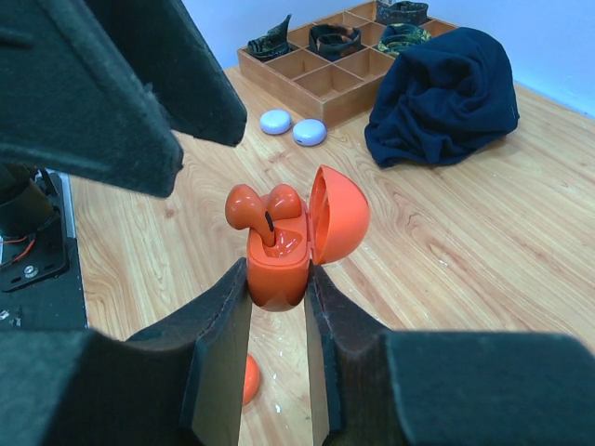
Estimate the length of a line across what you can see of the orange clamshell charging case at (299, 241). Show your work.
True size ≈ 4.9 cm
Edges: (249, 290), (357, 186)
Size in pixels = √((357 - 249)² + (290 - 186)²) = 150 px
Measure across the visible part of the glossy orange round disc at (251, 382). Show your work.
True size ≈ 3.2 cm
Edges: (249, 401), (254, 360)
Size in pixels = √((254 - 249)² + (401 - 360)²) = 41 px
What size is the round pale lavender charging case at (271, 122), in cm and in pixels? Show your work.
True size ≈ 4.7 cm
Edges: (259, 122), (290, 122)
Size in pixels = 290 - 259 = 31 px
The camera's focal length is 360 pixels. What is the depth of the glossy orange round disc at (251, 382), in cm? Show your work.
Distance from the camera = focal length × true size / size in pixels = 360 × 3.2 / 41 = 28.1 cm
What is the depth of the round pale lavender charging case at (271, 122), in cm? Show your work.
Distance from the camera = focal length × true size / size in pixels = 360 × 4.7 / 31 = 54.6 cm
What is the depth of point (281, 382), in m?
0.312
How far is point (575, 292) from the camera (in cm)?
34.3
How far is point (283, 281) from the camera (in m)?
0.110
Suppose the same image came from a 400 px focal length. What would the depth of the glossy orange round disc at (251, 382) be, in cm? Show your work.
Distance from the camera = focal length × true size / size in pixels = 400 × 3.2 / 41 = 31.2 cm
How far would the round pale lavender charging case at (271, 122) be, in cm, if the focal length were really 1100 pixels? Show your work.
Distance from the camera = focal length × true size / size in pixels = 1100 × 4.7 / 31 = 166.8 cm
